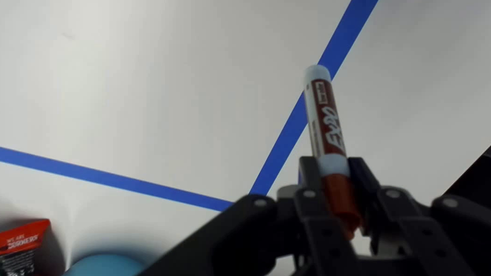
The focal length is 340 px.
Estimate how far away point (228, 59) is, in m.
0.342
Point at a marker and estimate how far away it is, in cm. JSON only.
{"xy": [326, 137], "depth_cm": 17.4}
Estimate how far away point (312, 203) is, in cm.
12.2
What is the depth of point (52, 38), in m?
0.317
